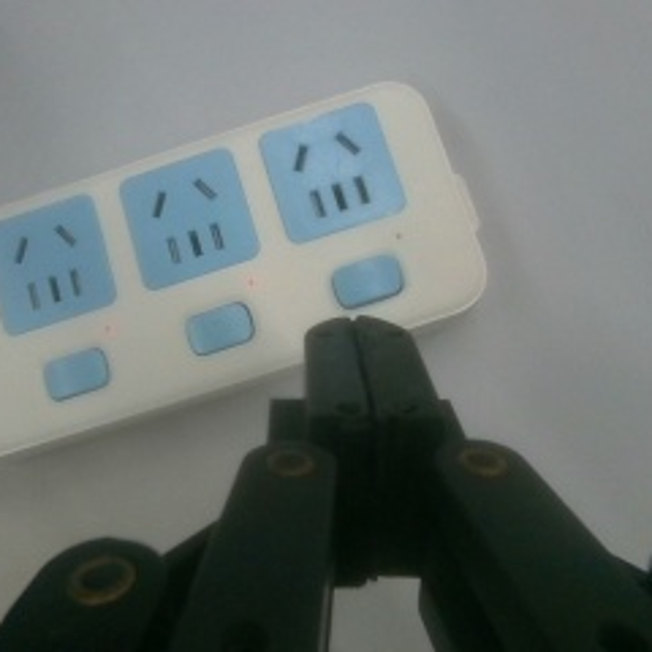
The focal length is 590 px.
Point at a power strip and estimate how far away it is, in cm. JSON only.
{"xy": [188, 273], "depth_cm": 16.3}
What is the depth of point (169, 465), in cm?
18.7
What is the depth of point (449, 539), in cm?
6.7
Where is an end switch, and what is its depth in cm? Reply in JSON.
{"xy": [368, 281], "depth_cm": 15.9}
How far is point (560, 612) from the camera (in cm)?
5.0
